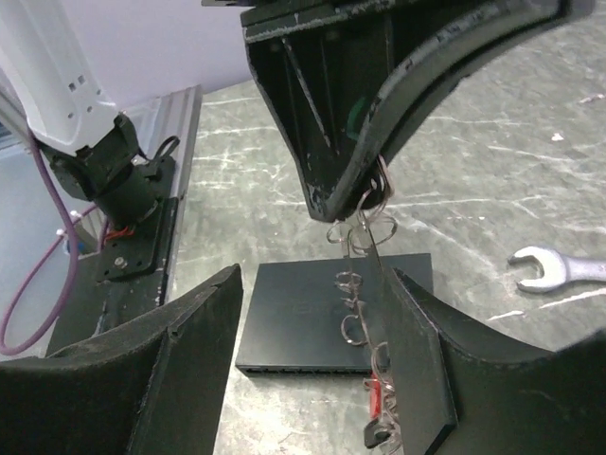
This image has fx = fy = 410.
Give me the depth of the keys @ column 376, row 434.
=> approximately 29 centimeters
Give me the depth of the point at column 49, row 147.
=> approximately 41 centimeters
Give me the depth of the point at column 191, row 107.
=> approximately 68 centimeters
